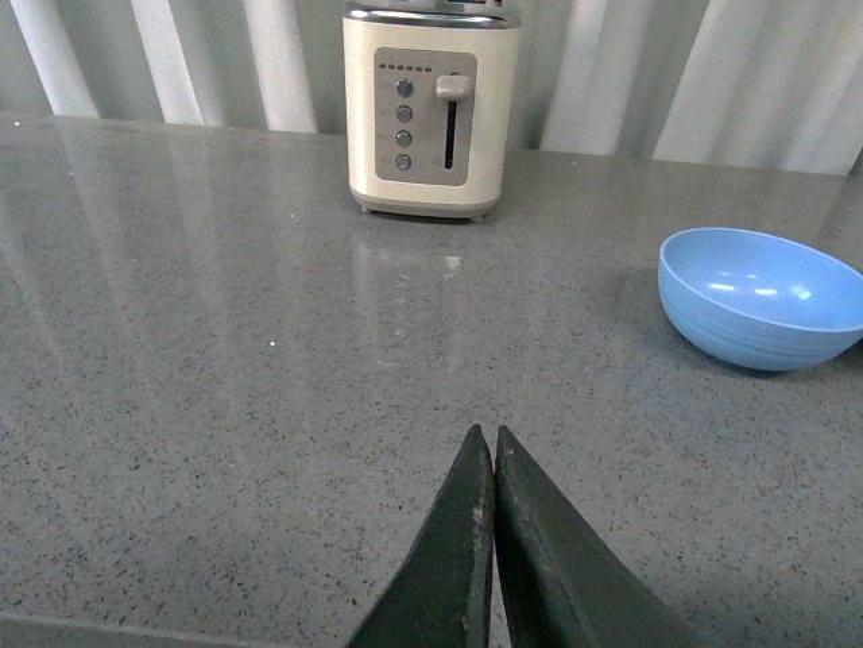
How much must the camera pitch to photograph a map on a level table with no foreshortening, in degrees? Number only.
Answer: 57
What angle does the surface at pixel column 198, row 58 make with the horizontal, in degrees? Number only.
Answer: 87
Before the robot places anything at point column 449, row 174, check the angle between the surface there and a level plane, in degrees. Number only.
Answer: 85
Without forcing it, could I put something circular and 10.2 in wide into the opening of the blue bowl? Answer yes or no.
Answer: no
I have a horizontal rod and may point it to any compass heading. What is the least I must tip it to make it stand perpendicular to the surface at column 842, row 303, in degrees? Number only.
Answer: 20
